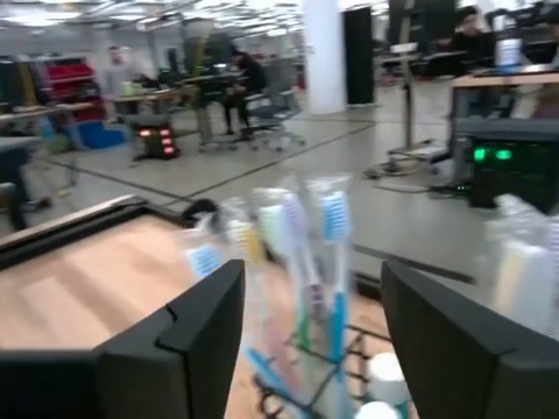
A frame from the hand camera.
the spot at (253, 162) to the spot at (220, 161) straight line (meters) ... 0.47
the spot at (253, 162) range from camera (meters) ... 4.37
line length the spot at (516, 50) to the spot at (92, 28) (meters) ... 5.11
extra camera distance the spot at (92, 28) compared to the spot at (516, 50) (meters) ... 2.68
